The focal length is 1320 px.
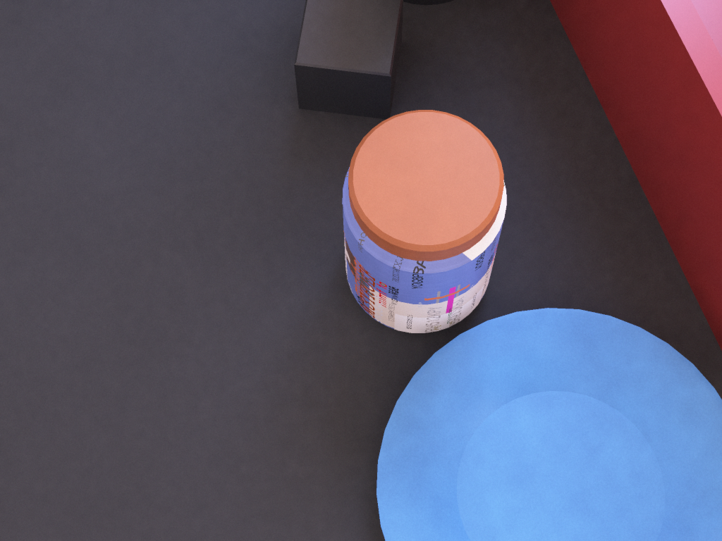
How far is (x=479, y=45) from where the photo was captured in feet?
2.273

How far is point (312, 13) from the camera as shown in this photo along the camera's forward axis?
0.646 m

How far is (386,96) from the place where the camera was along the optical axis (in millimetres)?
653

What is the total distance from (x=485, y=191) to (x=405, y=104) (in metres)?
0.148

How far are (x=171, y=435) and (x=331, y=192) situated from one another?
0.475ft

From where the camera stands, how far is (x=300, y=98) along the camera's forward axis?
66.8cm

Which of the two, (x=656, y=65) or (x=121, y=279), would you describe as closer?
(x=656, y=65)

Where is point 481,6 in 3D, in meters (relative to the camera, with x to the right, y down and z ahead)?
(0.064, -0.140, 0.701)

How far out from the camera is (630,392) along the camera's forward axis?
617mm

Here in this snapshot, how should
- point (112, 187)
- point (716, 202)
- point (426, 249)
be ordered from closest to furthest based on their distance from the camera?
point (426, 249) < point (716, 202) < point (112, 187)

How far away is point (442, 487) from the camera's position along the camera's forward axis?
60.3 cm

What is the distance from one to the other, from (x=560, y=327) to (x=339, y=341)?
105 mm

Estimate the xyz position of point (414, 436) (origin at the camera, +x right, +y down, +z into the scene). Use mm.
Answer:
(24, 76, 605)

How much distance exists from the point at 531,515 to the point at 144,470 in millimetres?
179

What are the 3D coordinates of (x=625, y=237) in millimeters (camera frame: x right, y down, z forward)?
(130, -16, 654)

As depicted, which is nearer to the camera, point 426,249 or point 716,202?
point 426,249

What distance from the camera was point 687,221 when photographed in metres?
0.619

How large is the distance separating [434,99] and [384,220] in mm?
158

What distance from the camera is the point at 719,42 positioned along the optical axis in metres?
0.689

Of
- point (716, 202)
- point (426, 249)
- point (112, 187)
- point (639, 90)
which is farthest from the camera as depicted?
point (112, 187)

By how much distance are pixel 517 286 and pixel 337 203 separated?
0.098m

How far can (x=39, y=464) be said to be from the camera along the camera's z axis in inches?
24.24
